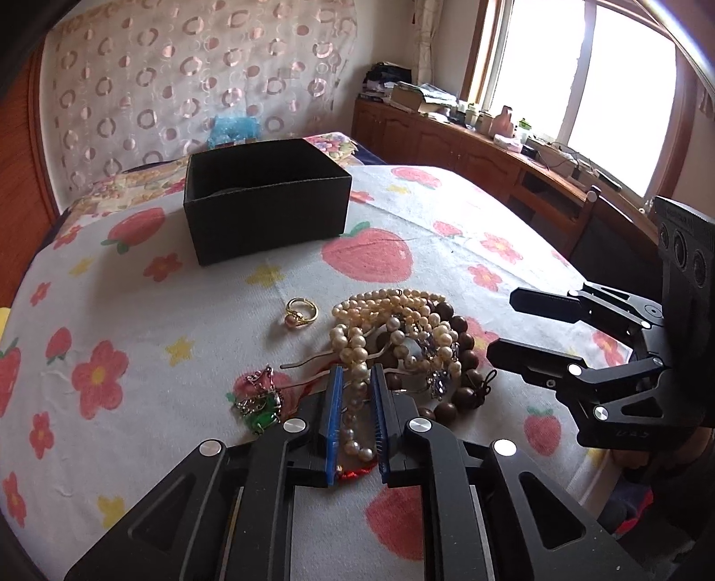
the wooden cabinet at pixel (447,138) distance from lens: 130 cm
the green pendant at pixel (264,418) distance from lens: 12 cm
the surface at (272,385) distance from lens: 14 cm
